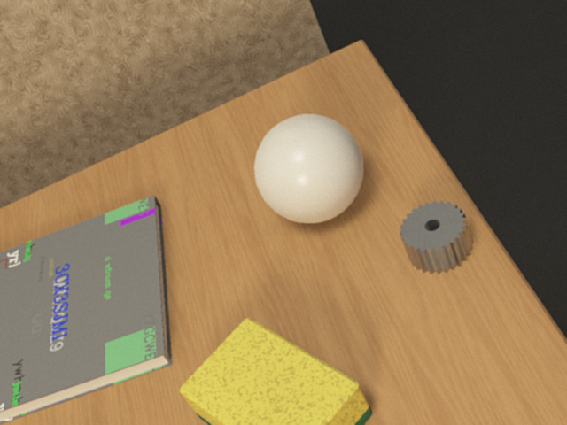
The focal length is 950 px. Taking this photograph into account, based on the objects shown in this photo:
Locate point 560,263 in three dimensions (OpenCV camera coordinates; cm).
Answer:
(40.7, 7.5, 139.2)

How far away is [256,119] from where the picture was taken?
0.690 m

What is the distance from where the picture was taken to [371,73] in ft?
2.233

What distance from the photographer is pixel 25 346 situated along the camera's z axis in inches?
23.24

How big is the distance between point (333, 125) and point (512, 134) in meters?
1.110

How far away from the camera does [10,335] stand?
1.976ft

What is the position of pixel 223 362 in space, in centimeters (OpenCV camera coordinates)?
(-3.2, 8.0, 50.3)

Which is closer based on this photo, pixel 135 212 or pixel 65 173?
pixel 135 212

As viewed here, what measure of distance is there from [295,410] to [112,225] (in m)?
0.233

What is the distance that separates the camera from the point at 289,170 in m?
0.549

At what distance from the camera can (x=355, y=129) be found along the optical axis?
2.113 ft

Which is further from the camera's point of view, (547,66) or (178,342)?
(547,66)

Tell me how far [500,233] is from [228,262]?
94.9 centimetres

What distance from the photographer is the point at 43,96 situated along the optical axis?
3.522ft

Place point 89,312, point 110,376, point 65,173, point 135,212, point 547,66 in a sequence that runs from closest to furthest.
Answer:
1. point 110,376
2. point 89,312
3. point 135,212
4. point 65,173
5. point 547,66

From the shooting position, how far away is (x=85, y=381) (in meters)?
0.553

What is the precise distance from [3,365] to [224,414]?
0.179 meters
